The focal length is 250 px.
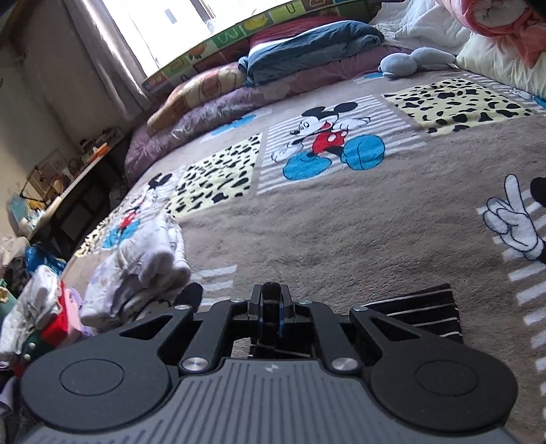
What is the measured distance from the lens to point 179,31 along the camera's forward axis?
3.503 feet

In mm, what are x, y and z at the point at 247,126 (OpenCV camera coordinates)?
(-74, -329, 755)

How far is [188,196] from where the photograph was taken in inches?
22.04

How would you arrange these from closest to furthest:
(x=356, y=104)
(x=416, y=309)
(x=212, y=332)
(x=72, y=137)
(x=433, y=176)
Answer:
(x=212, y=332), (x=416, y=309), (x=433, y=176), (x=356, y=104), (x=72, y=137)

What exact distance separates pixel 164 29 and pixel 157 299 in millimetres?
1535

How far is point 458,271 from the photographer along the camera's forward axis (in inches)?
7.13

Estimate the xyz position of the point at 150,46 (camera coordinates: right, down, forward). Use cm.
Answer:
(-72.8, -111.1, 110.8)

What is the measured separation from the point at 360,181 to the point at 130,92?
148.5 cm

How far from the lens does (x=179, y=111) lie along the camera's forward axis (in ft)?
3.320

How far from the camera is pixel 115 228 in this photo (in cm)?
67.9

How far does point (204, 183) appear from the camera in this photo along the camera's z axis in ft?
1.865

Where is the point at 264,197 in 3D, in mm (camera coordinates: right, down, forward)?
(-10, -53, 402)

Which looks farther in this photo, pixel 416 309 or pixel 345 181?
pixel 345 181

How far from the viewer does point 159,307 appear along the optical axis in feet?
1.060

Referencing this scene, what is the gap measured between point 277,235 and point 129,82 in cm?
145.7

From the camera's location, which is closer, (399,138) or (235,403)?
(235,403)

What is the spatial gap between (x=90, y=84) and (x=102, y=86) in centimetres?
10.9

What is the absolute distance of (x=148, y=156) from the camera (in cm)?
107.4

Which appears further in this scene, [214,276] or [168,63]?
[168,63]

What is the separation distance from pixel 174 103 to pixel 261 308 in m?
1.179

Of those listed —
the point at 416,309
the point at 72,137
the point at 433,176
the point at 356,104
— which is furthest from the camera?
the point at 72,137

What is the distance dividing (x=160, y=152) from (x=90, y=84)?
0.888 m

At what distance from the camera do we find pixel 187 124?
96.6cm
